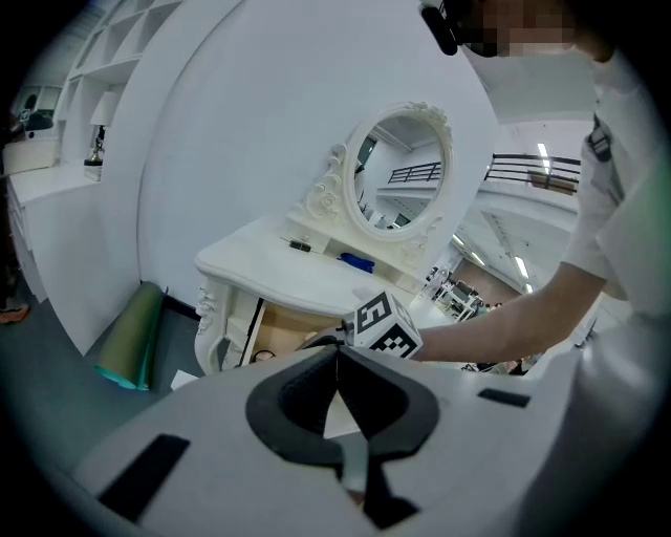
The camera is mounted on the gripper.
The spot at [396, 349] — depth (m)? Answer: 0.165 meters
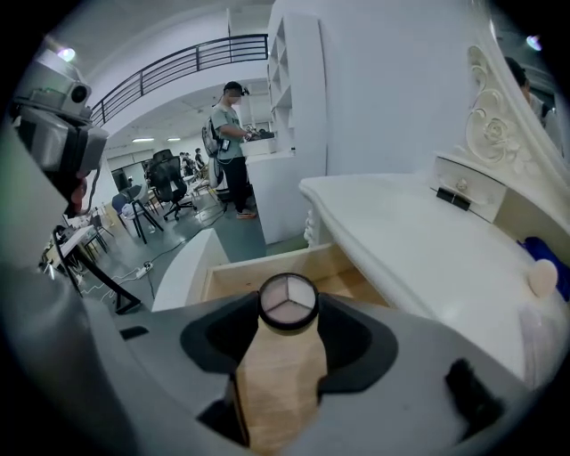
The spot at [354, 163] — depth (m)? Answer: 0.696 meters
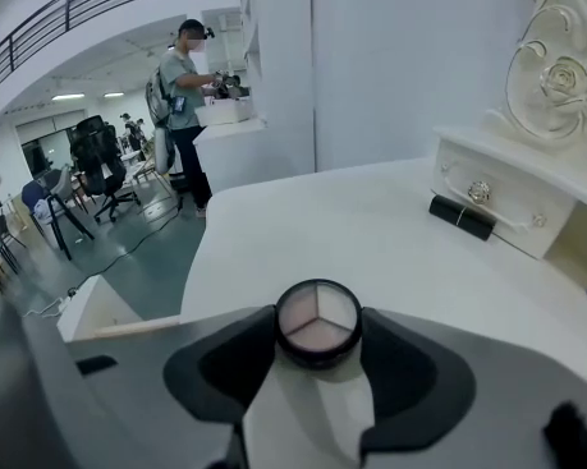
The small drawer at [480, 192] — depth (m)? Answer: 0.143 meters
